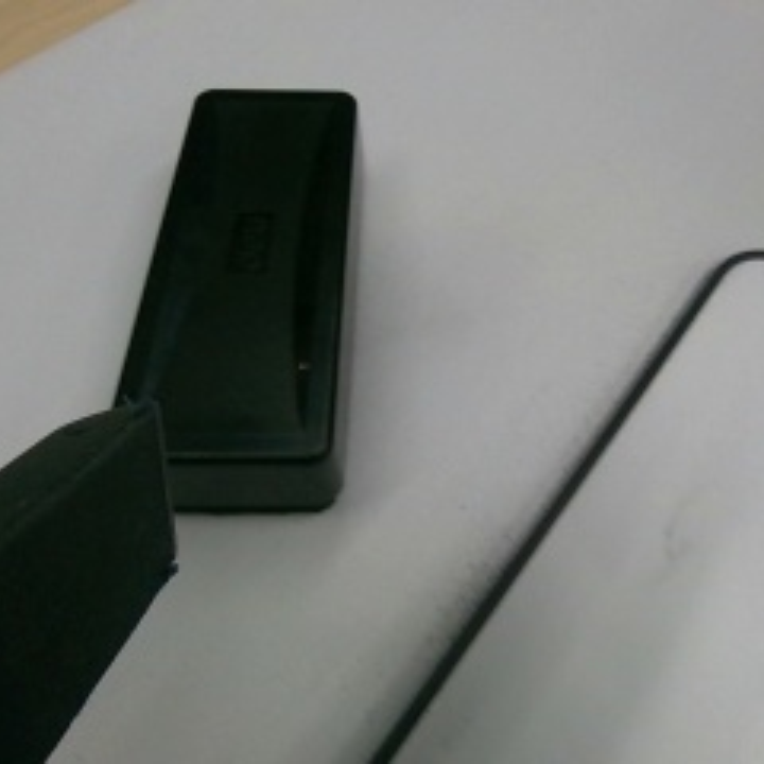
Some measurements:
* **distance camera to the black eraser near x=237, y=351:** 161 mm
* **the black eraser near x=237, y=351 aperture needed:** 49 mm
